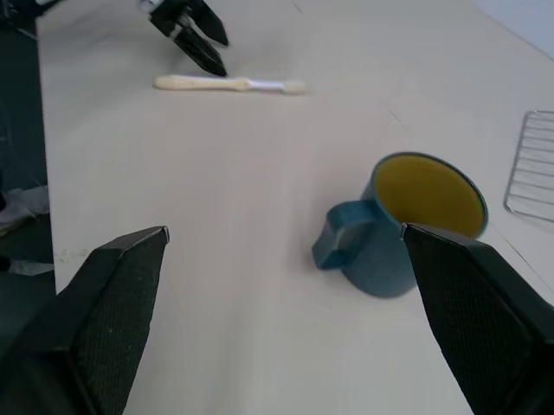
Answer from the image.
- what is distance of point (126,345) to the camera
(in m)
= 0.073
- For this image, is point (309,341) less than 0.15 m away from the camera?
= no
